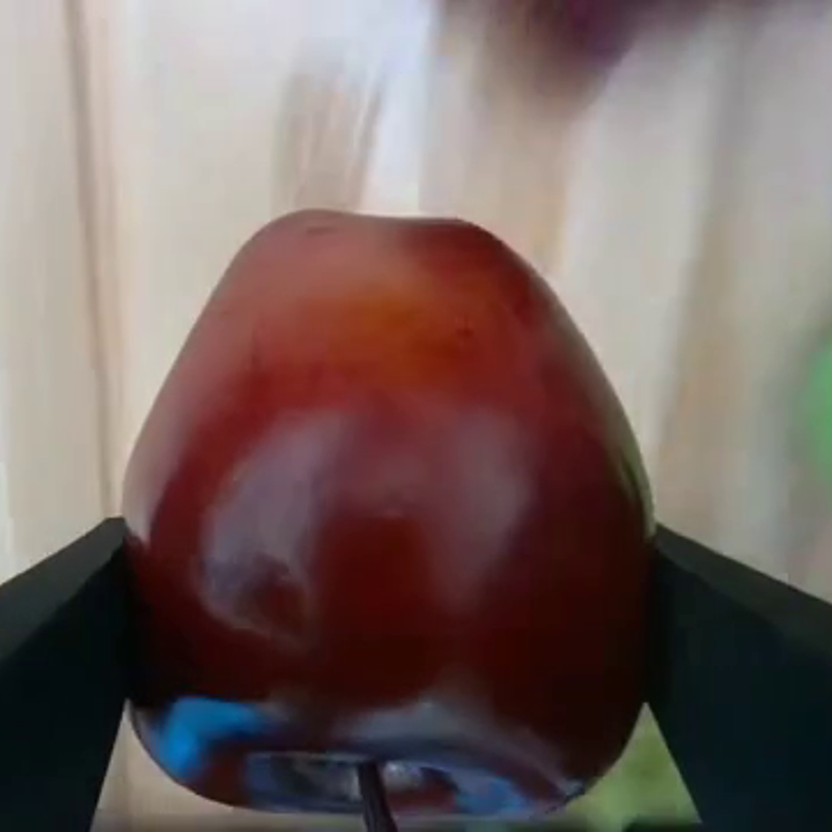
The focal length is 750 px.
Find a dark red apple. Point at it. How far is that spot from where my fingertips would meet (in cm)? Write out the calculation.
Where the fingertips would meet: pixel (383, 555), depth ≈ 11.0 cm
Dark red apple: pixel (382, 495), depth ≈ 8.2 cm
Ahead = object depth − fingertip depth = 8.2 − 11.0 = -2.8 cm
Right of the fingertips ≈ -0.3 cm
Down from the fingertips ≈ -1.1 cm
Straight-line distance = √(ahead² + right² + down²) = √((-2.8)² + (-0.3)² + (-1.1)²) = 3.0 cm
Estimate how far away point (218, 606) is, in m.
0.09
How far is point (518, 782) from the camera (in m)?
0.09
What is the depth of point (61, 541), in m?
0.29
